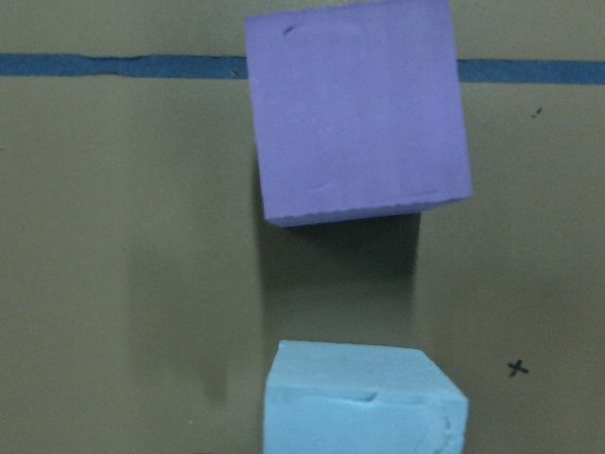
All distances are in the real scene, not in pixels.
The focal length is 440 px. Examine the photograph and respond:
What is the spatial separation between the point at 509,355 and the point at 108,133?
191mm

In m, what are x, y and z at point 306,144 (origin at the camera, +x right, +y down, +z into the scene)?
(0.001, -0.023, 0.124)

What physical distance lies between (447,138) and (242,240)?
0.308 feet

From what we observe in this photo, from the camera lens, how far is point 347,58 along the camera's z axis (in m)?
0.124

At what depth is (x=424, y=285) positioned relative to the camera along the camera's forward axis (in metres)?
0.181

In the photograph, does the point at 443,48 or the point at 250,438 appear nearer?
the point at 443,48

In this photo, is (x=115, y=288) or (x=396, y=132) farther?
(x=115, y=288)

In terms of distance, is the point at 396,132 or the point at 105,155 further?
the point at 105,155

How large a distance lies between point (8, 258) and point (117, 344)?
5.8cm

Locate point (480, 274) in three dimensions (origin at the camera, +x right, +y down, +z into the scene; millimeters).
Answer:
(73, 20, 181)

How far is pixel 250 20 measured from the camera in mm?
125

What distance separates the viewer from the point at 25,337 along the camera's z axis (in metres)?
0.181

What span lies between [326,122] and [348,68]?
0.016 metres

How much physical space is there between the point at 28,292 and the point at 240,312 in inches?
3.50

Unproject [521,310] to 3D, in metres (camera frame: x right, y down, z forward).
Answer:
(0.090, 0.035, 0.180)

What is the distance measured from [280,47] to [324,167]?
0.120 feet

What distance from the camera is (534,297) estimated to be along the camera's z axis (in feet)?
0.591

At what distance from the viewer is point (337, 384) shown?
0.124m

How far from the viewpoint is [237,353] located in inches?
7.12

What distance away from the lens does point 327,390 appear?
0.395 ft

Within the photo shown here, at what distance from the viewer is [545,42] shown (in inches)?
7.22
